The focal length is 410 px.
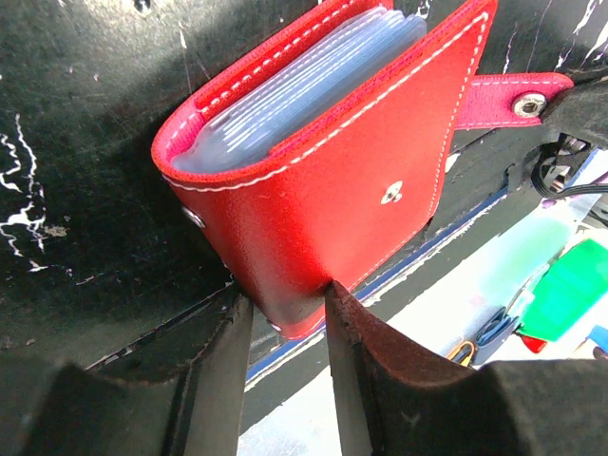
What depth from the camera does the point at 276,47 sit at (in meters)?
0.09

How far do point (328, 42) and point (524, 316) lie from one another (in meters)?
0.77

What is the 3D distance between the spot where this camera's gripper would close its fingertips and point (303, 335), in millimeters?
25

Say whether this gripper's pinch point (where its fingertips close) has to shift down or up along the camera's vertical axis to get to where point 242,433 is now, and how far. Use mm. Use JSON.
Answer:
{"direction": "down", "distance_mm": 92}

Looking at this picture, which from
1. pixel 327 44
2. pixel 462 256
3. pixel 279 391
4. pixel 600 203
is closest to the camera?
pixel 327 44

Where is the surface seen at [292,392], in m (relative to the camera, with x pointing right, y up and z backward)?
(-0.007, -0.094, -0.232)

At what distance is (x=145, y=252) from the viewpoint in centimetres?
10.4

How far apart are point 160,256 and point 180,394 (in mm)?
56

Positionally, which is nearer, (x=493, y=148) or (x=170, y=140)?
(x=170, y=140)

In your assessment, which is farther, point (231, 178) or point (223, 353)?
point (223, 353)

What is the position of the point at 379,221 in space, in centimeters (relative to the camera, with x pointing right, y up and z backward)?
(2.4, 0.2, -13.0)

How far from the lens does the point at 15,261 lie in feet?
0.27

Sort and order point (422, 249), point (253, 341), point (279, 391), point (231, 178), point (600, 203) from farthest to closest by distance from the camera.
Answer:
point (600, 203)
point (422, 249)
point (279, 391)
point (253, 341)
point (231, 178)

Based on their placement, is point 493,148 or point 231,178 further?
point 493,148

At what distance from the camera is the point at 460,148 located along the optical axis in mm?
197

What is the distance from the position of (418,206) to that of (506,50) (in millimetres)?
79

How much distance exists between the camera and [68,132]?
0.247ft

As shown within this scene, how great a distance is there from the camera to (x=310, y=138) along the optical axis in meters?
0.07

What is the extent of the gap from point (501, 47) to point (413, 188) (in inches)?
3.13

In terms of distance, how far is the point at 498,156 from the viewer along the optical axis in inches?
9.42

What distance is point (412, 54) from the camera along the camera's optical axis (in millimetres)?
77

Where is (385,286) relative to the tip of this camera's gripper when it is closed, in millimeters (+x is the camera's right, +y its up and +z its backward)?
(51, -13, -77)

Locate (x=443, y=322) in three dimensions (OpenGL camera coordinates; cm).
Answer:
(13.3, -9.0, -39.4)

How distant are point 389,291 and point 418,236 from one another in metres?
0.04

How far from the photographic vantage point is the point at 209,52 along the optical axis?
0.278 feet

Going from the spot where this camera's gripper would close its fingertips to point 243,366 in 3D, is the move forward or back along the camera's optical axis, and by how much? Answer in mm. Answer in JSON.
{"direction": "back", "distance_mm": 19}
